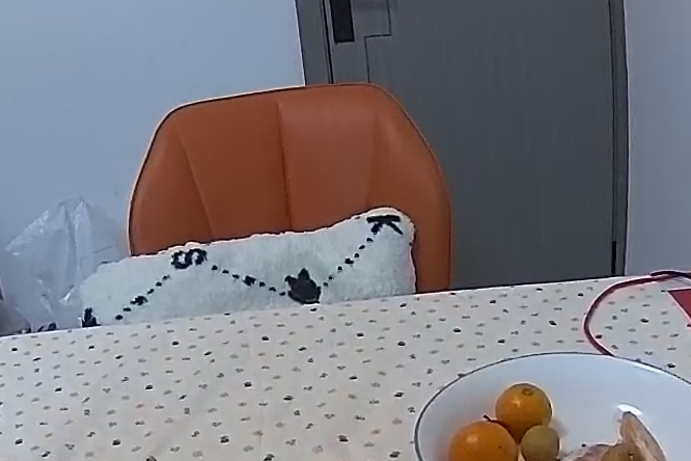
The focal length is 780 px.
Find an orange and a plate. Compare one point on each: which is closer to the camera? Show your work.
Orange: pixel (481, 449), depth ~ 45.0 cm
Plate: pixel (591, 387), depth ~ 51.8 cm
Compare the depths: 45.0 < 51.8
Closer: orange
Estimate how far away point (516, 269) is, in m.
2.16
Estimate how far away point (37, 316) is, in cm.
220.0
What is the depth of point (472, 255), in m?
2.15
